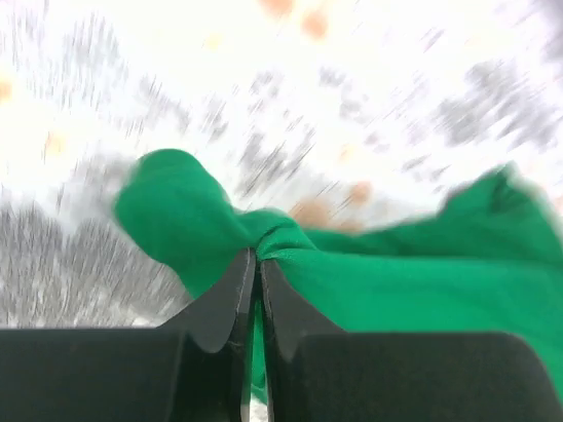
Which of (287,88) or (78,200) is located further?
(287,88)

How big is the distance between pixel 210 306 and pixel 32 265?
0.711 ft

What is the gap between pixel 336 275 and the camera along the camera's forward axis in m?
0.25

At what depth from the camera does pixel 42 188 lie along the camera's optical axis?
0.838 ft

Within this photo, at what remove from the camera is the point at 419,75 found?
1.349 ft

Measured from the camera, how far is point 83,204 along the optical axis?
26.7 cm

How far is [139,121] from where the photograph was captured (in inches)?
11.22

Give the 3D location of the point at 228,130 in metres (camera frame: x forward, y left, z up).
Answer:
(0.317, 0.042, 0.063)

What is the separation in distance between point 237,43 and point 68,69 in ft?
0.42

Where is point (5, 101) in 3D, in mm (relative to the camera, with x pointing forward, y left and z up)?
(247, 177, 71)

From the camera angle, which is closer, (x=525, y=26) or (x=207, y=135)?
(x=207, y=135)

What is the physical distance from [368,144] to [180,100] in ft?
0.58

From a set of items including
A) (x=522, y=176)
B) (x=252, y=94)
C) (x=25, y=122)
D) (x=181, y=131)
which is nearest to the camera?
(x=25, y=122)

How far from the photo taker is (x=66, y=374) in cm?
3.1

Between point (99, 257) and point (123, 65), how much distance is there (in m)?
0.14

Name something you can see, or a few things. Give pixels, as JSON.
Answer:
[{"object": "cloth", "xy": [370, 271]}]

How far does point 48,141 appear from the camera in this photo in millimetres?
257

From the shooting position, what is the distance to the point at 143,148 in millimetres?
286
